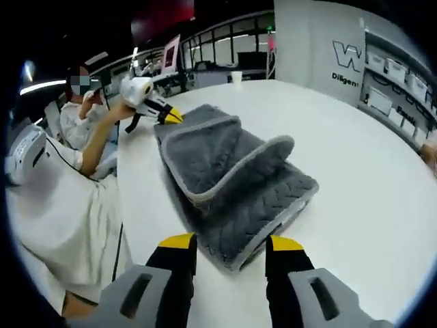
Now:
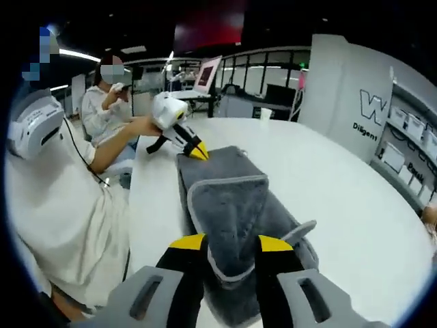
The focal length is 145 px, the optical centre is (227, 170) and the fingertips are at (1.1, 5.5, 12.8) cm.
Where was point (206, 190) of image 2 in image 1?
[179, 138]
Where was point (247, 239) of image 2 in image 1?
[223, 169]
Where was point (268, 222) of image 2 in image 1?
[244, 153]
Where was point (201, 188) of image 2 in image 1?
[174, 138]
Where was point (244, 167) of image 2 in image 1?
[216, 116]
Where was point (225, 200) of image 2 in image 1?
[198, 141]
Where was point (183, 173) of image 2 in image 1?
[160, 137]
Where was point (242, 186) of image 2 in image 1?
[213, 128]
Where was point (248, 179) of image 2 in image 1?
[218, 121]
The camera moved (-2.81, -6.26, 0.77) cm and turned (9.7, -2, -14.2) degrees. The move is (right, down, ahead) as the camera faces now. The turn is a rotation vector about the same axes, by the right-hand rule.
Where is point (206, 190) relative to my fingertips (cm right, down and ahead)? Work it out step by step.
In image 1: (179, 138)
Lens distortion: too large to triangulate
Estimated depth ≈ 23.0 cm
Right of the camera ≈ -3.5 cm
Down from the camera ≈ 3.2 cm
From the fingertips = (right, down, depth) - fingertips = (-3.5, 3.2, 23.0) - (1.1, 5.5, 12.8) = (-4.6, -2.3, 10.2) cm
Would the fingertips close on that exact spot? no
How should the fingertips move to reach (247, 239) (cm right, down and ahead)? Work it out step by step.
In image 1: (223, 169)
Lens distortion: too large to triangulate
Estimated depth ≈ 17.8 cm
Right of the camera ≈ 2.7 cm
Down from the camera ≈ 9.2 cm
From the fingertips = (right, down, depth) - fingertips = (2.7, 9.2, 17.8) - (1.1, 5.5, 12.8) = (1.6, 3.7, 5.0) cm
Would the fingertips close on that exact spot? no
